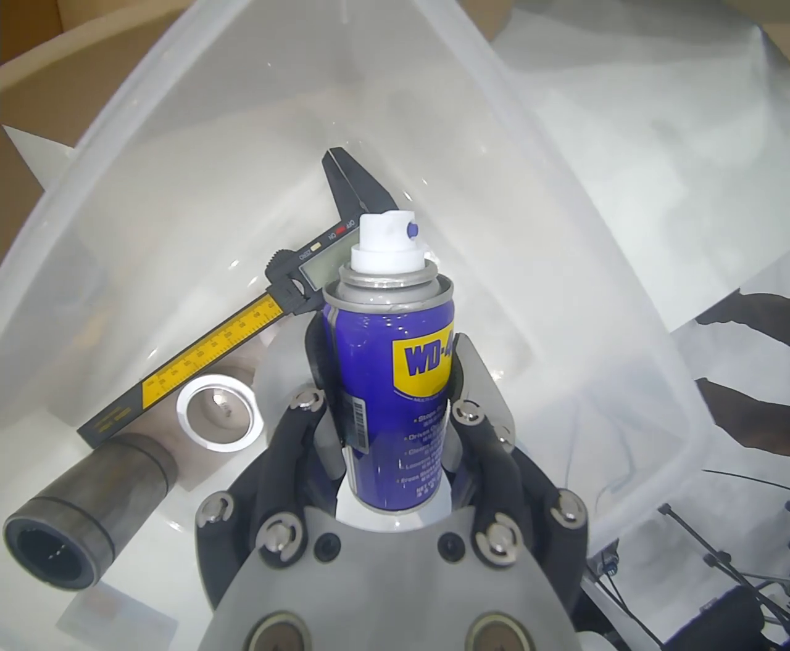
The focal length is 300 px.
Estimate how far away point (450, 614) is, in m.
0.049
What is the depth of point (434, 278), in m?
0.101
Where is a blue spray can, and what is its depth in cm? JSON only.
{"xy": [387, 312], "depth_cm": 9.2}
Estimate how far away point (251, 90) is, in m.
0.140
